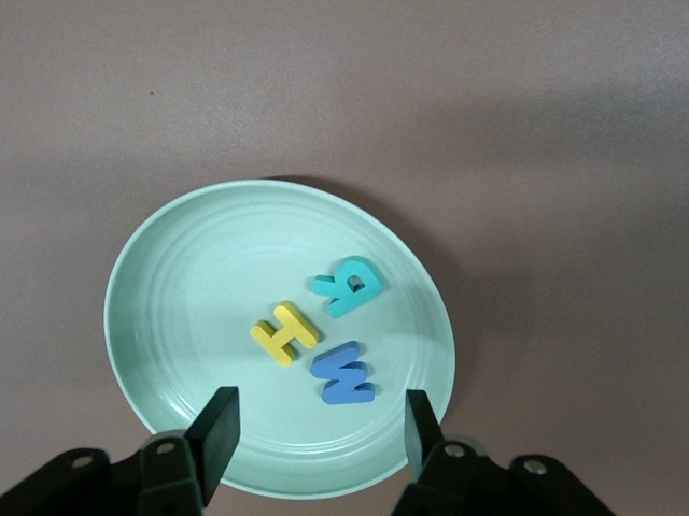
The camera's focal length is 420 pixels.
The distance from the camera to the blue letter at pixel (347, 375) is 0.246 m.
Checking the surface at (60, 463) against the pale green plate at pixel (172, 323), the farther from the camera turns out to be the pale green plate at pixel (172, 323).
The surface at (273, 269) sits 0.240 m from the camera.
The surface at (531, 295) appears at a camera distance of 0.229 m.
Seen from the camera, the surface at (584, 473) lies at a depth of 0.261 m.
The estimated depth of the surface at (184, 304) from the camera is 0.254 m.
